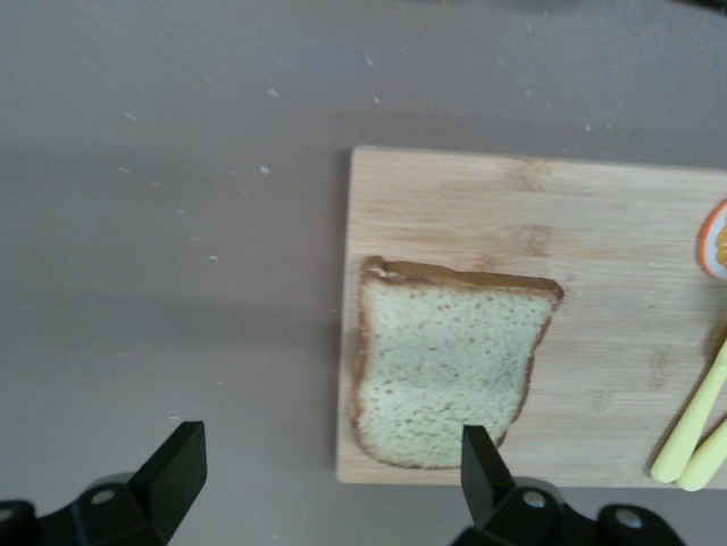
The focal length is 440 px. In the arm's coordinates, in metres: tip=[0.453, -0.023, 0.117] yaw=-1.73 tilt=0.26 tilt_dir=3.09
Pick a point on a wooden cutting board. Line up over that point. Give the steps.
Wooden cutting board: at (625, 353)
Spot straight below the gripper: (341, 297)
Error right in the image ≈ 0.184 m
Error up in the image ≈ -0.038 m
Image right, in the arm's axes = (cos(yaw), sin(yaw)) = (cos(-1.73), sin(-1.73)) = (-0.159, -0.987)
Image up, in the arm's axes = (-sin(yaw), cos(yaw)) = (0.987, -0.159)
Move = error right × image right + error up × image up = 0.184 × (-0.159, -0.987) + (-0.038) × (0.987, -0.159) = (-0.067, -0.176) m
Goal = tip + move = (0.453, -0.023) + (-0.067, -0.176) = (0.386, -0.199) m
Length of the move = √((-0.067)² + (-0.176)²) = 0.188 m
Lined up already (within 0.02 m)? 0.188 ≥ 0.02, so no
